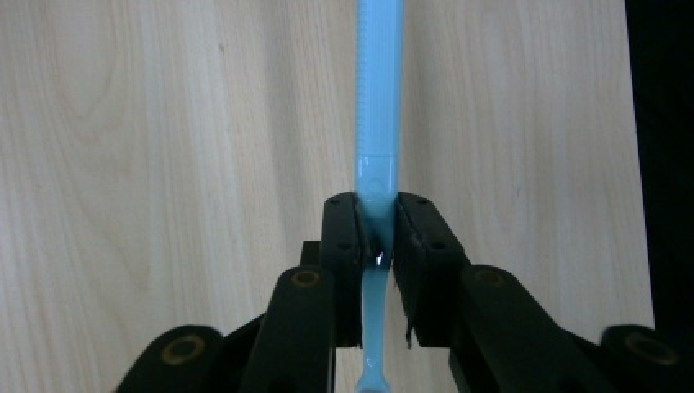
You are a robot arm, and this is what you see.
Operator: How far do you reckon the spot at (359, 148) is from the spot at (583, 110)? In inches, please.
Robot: Roughly 5.4 in.
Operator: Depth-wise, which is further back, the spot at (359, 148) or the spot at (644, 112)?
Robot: The spot at (644, 112).
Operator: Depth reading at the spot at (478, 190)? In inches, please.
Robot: Roughly 6.6 in.
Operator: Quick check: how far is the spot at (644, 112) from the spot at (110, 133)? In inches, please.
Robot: Roughly 11.9 in.
